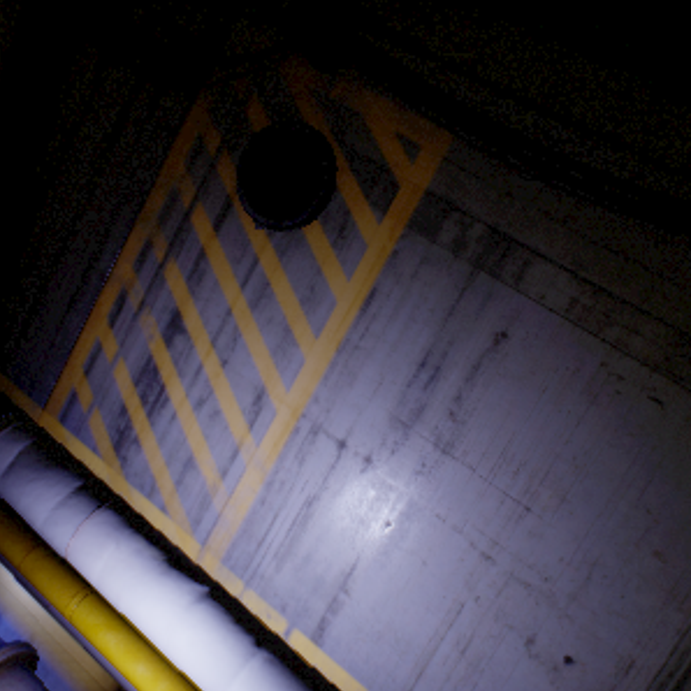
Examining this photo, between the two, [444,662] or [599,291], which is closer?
[599,291]

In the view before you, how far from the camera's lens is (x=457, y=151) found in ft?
16.4

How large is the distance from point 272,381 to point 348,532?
1.22m

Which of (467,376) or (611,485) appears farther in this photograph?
(467,376)

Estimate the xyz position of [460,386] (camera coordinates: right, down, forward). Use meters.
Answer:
(0.78, 0.25, 5.09)

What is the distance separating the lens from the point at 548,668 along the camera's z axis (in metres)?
4.98

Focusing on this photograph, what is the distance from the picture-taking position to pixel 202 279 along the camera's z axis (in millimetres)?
5854

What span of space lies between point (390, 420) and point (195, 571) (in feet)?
5.27

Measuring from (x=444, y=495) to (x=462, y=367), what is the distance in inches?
34.6

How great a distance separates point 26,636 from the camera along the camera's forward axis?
262 inches

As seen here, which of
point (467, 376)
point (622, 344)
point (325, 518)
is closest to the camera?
point (622, 344)

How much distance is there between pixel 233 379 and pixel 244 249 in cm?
101

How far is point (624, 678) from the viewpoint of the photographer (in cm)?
480

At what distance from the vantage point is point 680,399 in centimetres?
457

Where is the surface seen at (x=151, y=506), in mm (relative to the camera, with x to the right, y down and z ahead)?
(-1548, 1259, 6138)

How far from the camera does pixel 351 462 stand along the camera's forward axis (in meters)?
5.44

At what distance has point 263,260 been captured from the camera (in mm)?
5637

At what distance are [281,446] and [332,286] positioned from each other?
49.6 inches

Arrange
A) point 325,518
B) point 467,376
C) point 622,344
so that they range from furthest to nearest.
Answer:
point 325,518
point 467,376
point 622,344

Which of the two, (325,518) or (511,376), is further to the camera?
(325,518)

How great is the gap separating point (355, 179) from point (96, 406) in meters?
2.94

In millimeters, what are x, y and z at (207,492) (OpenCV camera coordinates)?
(-1066, 1111, 5926)

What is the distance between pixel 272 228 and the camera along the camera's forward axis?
556 centimetres
